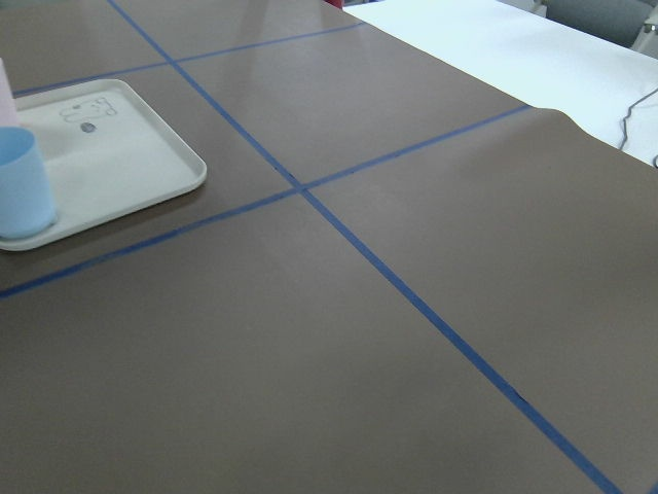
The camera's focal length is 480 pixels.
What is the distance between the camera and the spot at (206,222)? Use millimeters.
Approximately 491 mm
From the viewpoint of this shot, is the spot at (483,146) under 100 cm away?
Yes
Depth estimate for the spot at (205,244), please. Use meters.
Approximately 0.465 m
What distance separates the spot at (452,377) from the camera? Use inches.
Approximately 14.3 in
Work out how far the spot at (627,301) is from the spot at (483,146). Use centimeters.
Approximately 27.5 cm
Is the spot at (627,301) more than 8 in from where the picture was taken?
Yes
